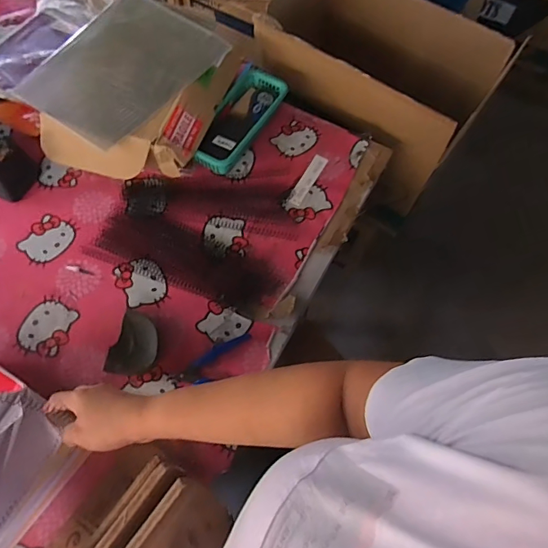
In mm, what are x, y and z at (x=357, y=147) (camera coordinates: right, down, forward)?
(152, -232, 797)

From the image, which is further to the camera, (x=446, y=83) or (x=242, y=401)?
(x=446, y=83)

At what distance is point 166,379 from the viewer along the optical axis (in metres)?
0.604

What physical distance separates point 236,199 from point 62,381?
382 millimetres

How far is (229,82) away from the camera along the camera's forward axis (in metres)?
0.778

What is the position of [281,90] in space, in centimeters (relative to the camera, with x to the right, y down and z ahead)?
(1.3, -33.6, 79.7)

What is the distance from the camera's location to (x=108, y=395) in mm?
461

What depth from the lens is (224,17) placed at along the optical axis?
1.068 metres

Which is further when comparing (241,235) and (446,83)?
(446,83)

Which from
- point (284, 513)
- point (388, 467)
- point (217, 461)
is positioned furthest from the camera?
point (217, 461)

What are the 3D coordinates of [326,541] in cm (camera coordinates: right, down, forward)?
(3.0, 15.5, 25.2)

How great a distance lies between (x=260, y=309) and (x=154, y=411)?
0.812 feet

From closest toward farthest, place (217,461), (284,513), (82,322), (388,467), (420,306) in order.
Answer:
1. (388,467)
2. (284,513)
3. (217,461)
4. (82,322)
5. (420,306)

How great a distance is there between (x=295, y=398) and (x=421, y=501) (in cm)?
19.5

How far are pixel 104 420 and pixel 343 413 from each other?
0.245 metres

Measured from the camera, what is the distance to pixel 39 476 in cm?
52.1

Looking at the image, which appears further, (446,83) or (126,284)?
(446,83)

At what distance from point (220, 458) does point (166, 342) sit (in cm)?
17.7

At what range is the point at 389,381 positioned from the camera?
341mm

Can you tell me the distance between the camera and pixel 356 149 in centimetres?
79.3

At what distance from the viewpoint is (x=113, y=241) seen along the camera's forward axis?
2.264 feet

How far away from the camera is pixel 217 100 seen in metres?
0.756

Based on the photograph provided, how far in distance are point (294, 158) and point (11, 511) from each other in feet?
2.138
